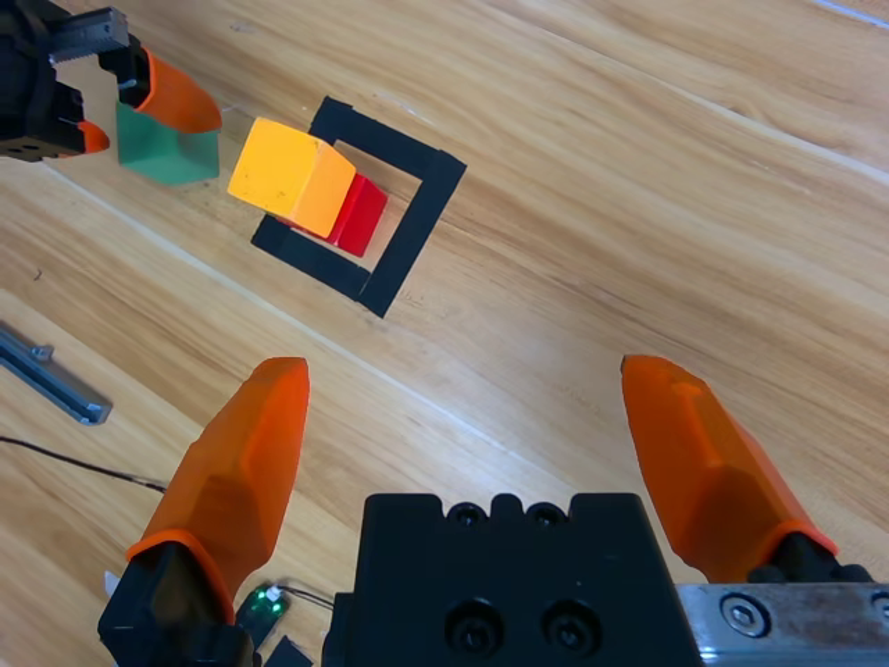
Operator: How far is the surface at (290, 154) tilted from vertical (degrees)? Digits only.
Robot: 90
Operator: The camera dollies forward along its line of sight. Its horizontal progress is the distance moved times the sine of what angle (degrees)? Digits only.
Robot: 12
